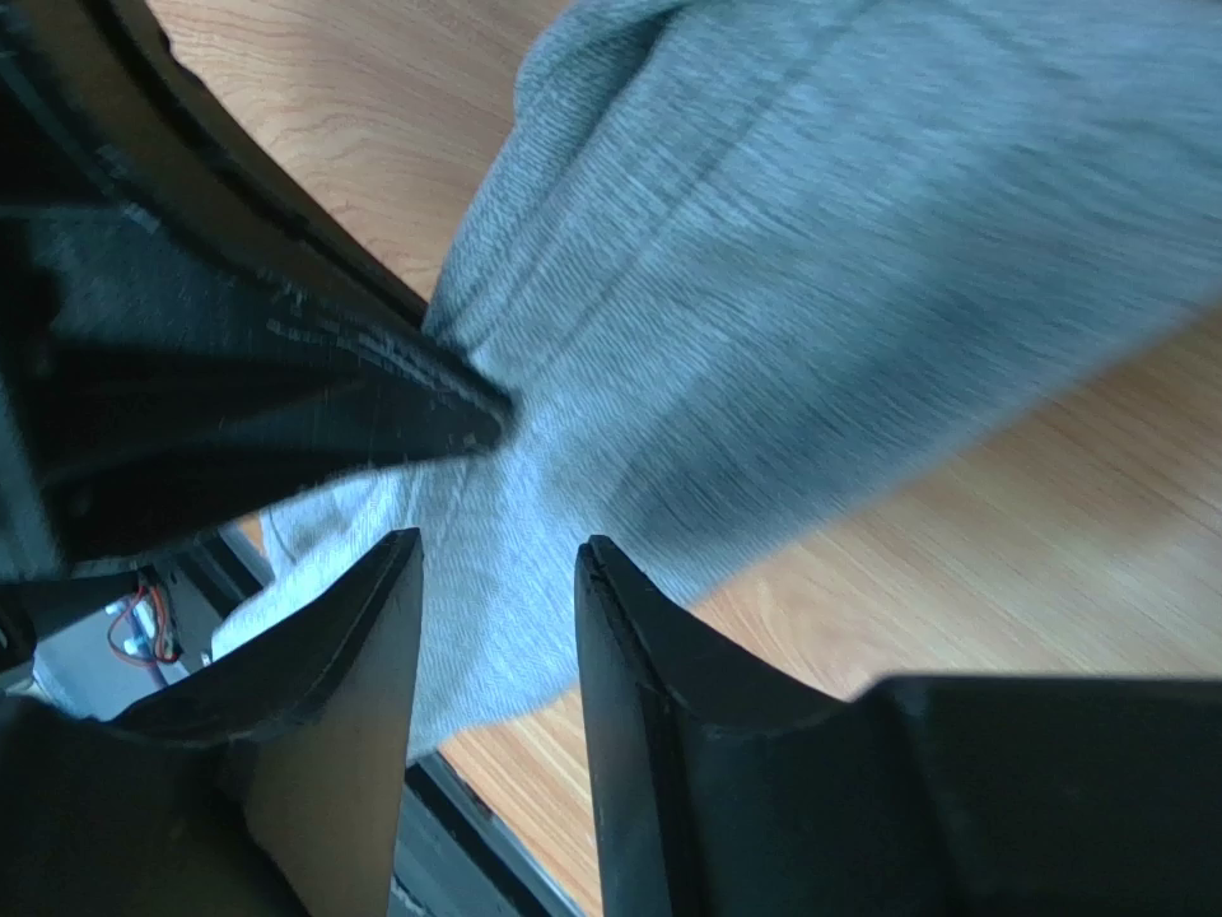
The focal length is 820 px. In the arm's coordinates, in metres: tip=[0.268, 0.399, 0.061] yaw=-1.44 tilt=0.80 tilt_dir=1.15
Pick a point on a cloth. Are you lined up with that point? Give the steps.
Cloth: pixel (849, 212)
Where the gripper would land, going straight down: (573, 498)
Error right in the picture: about 0.039 m
Error up in the picture: about 0.059 m
Picture right, in the arm's axes = (cos(yaw), sin(yaw)) = (cos(-1.44), sin(-1.44)) = (0.130, -0.991)
Picture up, in the arm's axes = (-sin(yaw), cos(yaw)) = (0.991, 0.130)
Move = error right * picture right + error up * picture up = 0.039 * (0.130, -0.991) + 0.059 * (0.991, 0.130) = (0.064, -0.031) m
Target = tip + move = (0.268, 0.399) + (0.064, -0.031) = (0.332, 0.368) m
Length of the move = sqrt(0.064^2 + (-0.031)^2) = 0.071 m
Lined up (within 0.02 m)? 0.071 >= 0.02, so no
